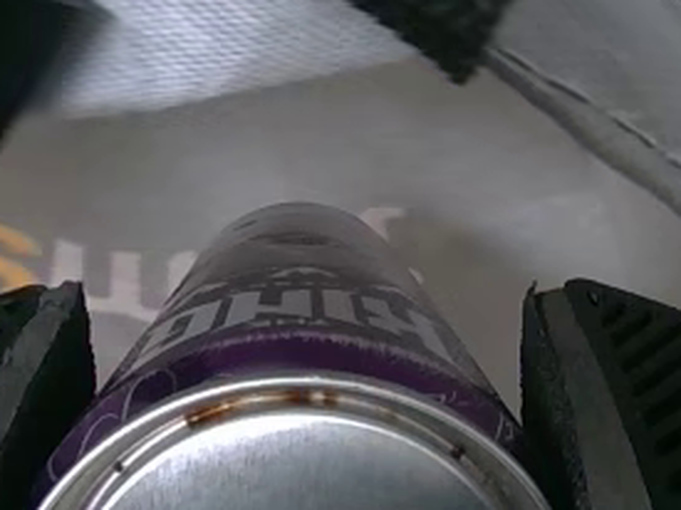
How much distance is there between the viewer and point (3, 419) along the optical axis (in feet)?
0.305

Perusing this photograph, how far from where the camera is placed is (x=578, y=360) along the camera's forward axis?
0.100 meters

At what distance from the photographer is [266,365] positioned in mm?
92

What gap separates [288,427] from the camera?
0.088 metres

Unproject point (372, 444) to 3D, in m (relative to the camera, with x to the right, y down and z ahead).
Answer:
(0.003, 0.017, 0.088)

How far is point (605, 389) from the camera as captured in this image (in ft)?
0.310

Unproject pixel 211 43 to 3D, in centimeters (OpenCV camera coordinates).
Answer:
(-1.7, -2.8, 12.7)

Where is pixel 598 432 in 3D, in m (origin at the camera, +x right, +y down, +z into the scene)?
(0.024, 0.016, 0.089)

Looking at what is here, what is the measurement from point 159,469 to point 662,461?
0.044 m

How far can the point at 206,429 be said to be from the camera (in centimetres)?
8.8

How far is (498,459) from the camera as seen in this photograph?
0.089 metres

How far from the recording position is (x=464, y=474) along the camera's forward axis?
0.291ft

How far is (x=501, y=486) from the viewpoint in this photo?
0.298ft
